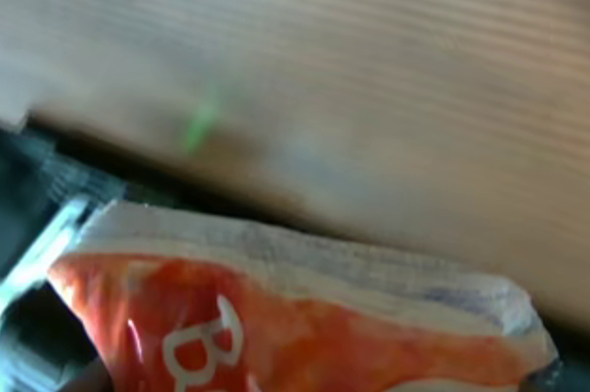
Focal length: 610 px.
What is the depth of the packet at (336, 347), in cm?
8.6
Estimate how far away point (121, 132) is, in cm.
40.5
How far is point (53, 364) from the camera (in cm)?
35.1
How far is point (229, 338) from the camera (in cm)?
8.6
